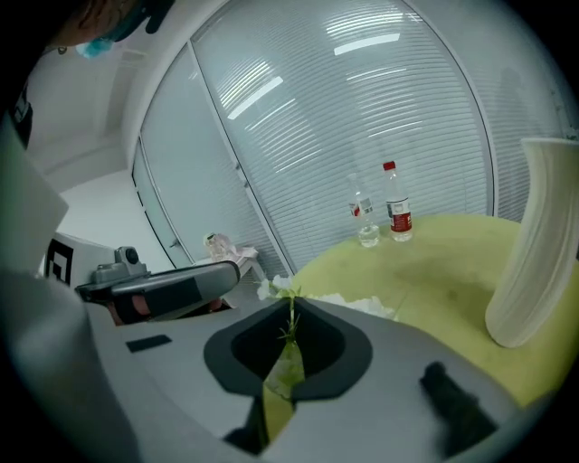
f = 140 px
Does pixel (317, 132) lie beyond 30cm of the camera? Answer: yes
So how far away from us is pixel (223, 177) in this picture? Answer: roughly 67.7cm
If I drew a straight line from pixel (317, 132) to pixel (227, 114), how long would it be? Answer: roughly 47.2cm
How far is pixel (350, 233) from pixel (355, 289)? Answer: roughly 35.2cm
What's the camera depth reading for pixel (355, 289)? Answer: roughly 28.3cm
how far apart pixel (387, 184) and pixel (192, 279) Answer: roughly 44.0cm
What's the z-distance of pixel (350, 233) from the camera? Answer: roughly 58.9cm
